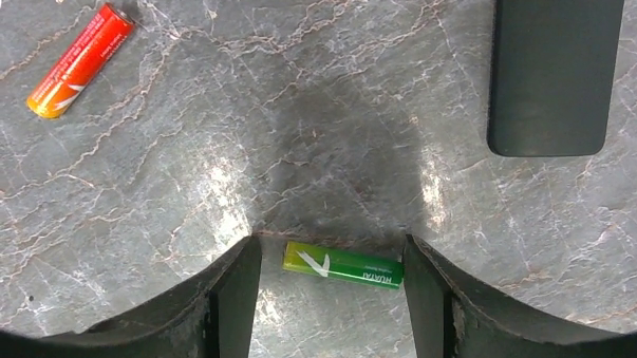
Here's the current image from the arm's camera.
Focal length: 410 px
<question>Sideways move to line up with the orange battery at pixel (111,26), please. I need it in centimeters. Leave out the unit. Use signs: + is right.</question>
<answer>-6.7</answer>
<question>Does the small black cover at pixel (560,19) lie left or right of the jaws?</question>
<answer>right</answer>
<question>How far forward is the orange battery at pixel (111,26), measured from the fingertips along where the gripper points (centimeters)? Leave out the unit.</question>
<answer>4.1</answer>
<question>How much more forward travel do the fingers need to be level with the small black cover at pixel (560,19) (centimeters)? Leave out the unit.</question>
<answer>4.3</answer>
